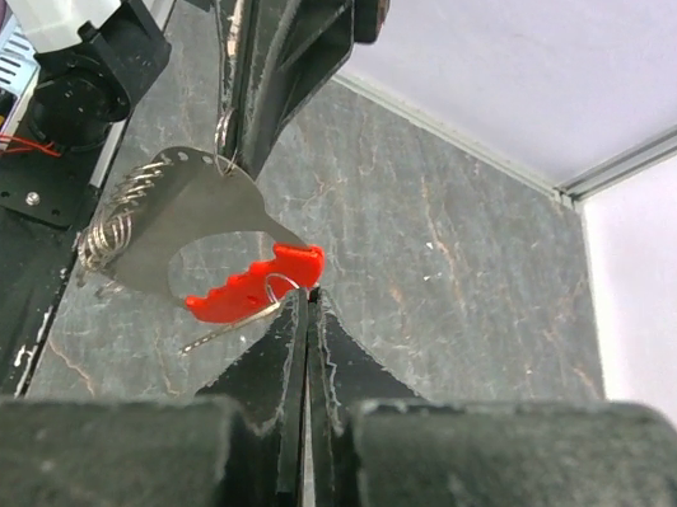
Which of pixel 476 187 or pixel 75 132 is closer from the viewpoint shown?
pixel 75 132

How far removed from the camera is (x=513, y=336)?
2.365 ft

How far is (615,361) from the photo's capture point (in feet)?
2.661

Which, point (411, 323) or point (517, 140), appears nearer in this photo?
point (411, 323)

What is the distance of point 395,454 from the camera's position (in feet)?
0.106

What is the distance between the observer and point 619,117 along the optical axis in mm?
827

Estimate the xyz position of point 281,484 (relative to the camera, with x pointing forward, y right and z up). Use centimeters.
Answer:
(5.5, -0.6, -2.3)

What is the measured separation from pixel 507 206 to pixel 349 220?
0.299 m

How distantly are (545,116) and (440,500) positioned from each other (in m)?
0.898

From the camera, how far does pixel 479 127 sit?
0.882 m

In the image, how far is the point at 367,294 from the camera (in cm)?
61.3

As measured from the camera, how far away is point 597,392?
77.6cm

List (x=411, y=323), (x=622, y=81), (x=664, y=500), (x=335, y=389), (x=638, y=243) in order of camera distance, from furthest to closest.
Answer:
(x=638, y=243)
(x=622, y=81)
(x=411, y=323)
(x=335, y=389)
(x=664, y=500)

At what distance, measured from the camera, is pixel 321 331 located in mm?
110

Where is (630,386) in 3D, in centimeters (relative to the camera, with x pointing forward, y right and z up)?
(78.7, 40.7, -18.6)

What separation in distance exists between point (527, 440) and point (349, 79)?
2.425 ft

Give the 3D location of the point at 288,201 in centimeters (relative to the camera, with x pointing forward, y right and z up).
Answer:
(59.8, -5.5, 5.7)

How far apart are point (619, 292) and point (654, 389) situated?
0.504 feet

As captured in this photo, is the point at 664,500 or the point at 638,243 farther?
the point at 638,243

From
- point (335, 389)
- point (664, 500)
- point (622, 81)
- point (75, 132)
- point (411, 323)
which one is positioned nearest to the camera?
point (664, 500)

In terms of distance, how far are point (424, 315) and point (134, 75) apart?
411 millimetres

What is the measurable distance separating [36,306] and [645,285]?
0.791 m

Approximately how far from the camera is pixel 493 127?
2.884 ft
